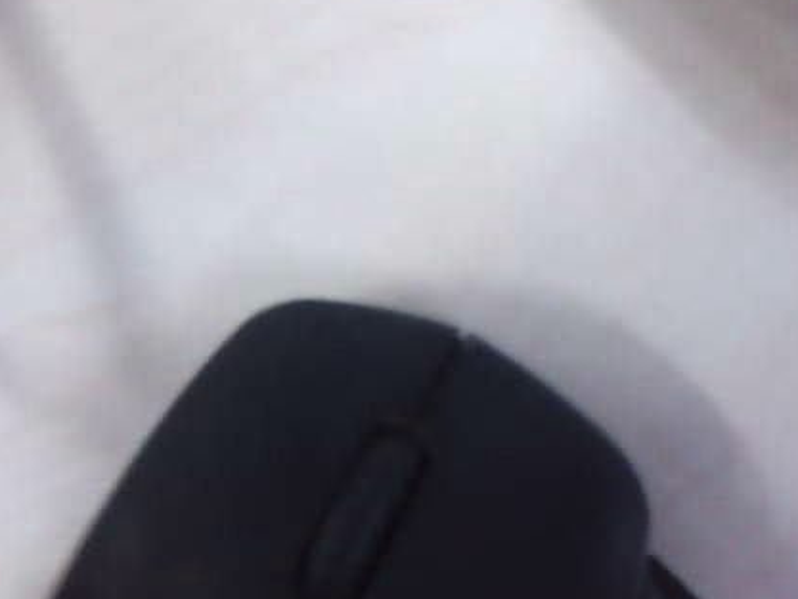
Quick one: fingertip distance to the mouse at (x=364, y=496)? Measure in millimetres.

13 mm.

